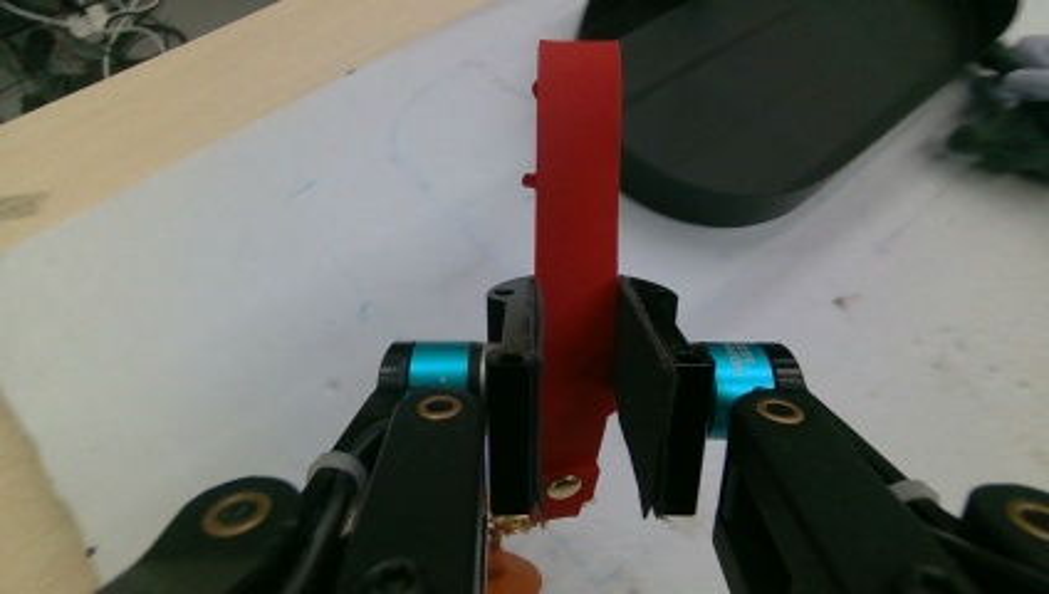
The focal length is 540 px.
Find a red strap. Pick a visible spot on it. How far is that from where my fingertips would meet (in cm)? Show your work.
Where the fingertips would meet: at (570, 332), depth ≈ 11.4 cm
Red strap: at (580, 70), depth ≈ 10.1 cm
Forward = object depth - fingertip depth = 10.1 - 11.4 = -1.3 cm
Right of the fingertips ≈ 0.1 cm
Down from the fingertips ≈ -5.0 cm
Straight-line distance = √(forward² + right² + down²) = √((-1.3)² + 0.1² + (-5.0)²) = 5.2 cm
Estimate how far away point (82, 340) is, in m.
0.216
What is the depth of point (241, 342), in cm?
22.1
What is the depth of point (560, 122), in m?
0.100
